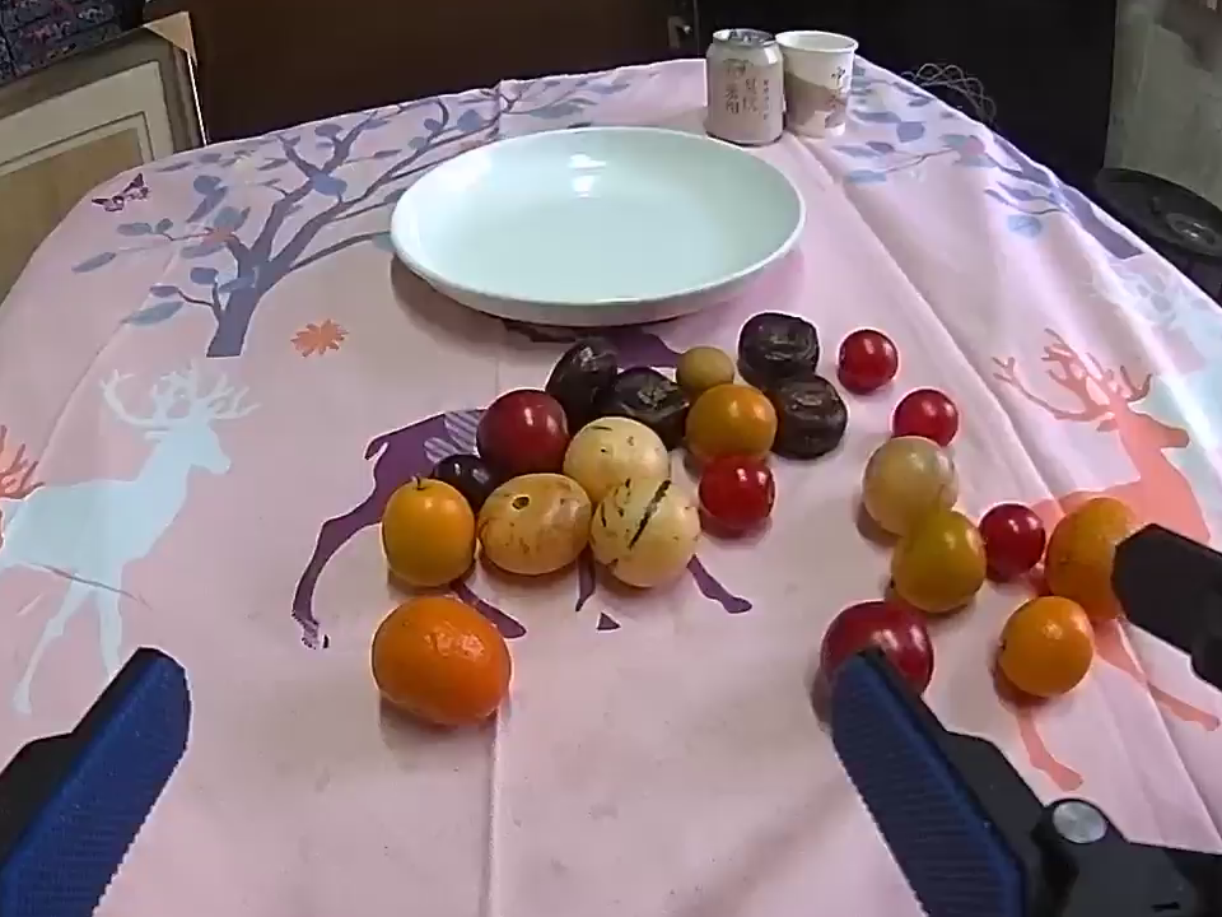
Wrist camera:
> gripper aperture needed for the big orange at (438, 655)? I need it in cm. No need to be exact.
About 5 cm, judging by the image.
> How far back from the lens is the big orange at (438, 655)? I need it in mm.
The camera is 237 mm from the big orange at (438, 655).
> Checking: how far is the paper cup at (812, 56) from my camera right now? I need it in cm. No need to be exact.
The camera is 55 cm from the paper cup at (812, 56).
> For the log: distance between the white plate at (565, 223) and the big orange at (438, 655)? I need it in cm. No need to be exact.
Just about 35 cm.
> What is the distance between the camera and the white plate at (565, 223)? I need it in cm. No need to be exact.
Roughly 51 cm from the viewpoint.
